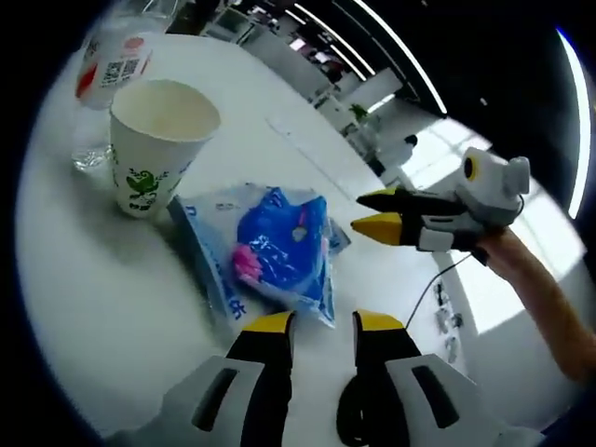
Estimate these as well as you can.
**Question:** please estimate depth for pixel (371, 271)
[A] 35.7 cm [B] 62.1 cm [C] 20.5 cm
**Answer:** [A]

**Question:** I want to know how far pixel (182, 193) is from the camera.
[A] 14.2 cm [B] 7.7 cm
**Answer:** [A]

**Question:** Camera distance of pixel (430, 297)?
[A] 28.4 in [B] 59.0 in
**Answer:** [A]

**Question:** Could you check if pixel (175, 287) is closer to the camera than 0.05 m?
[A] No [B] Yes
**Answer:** [A]

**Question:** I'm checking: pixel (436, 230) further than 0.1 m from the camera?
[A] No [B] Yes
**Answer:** [B]

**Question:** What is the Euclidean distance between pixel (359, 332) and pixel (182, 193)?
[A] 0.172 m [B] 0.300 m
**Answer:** [A]

